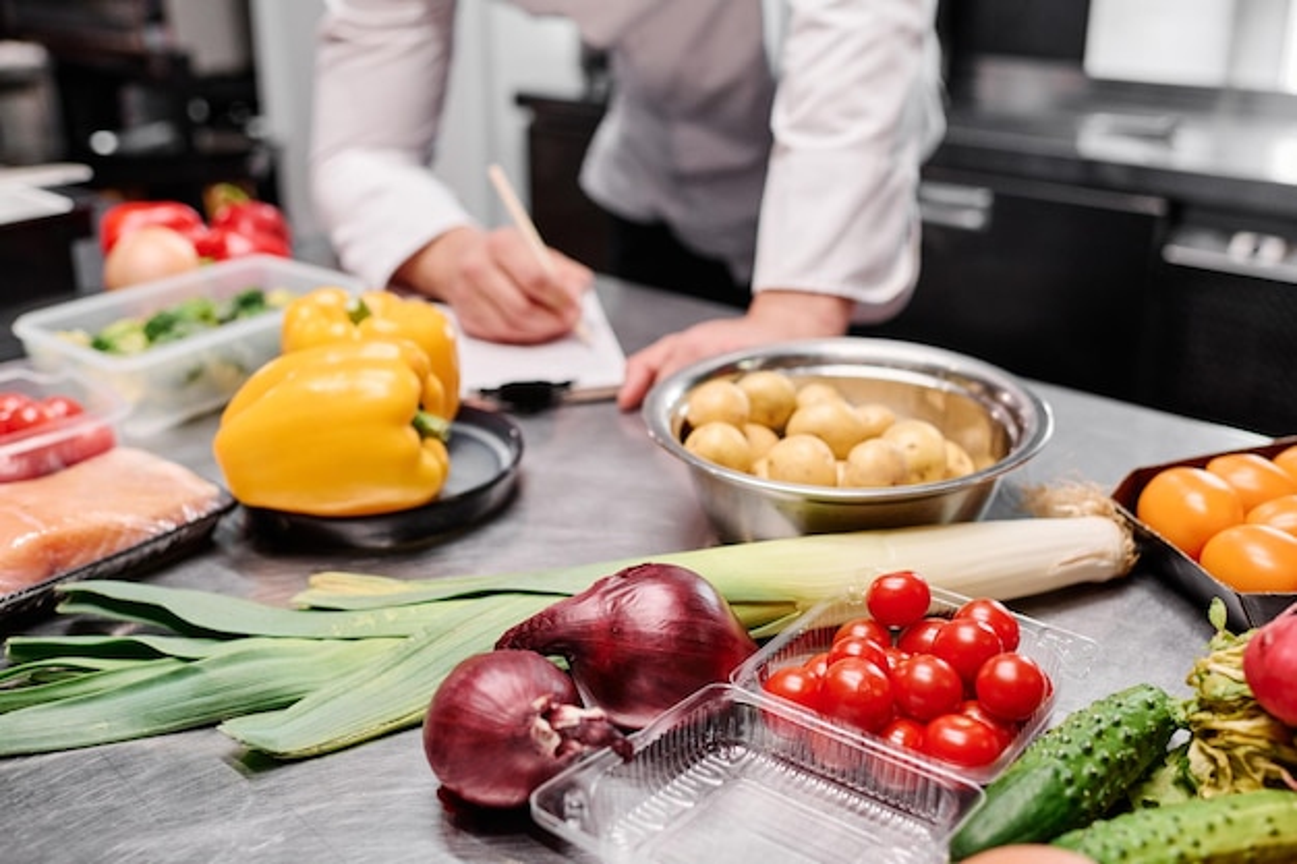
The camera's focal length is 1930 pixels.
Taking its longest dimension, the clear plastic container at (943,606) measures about 6.0 inches.
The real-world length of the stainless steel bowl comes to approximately 8.2 inches.
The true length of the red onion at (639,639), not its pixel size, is 4.4 inches.
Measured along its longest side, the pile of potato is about 6.2 inches.
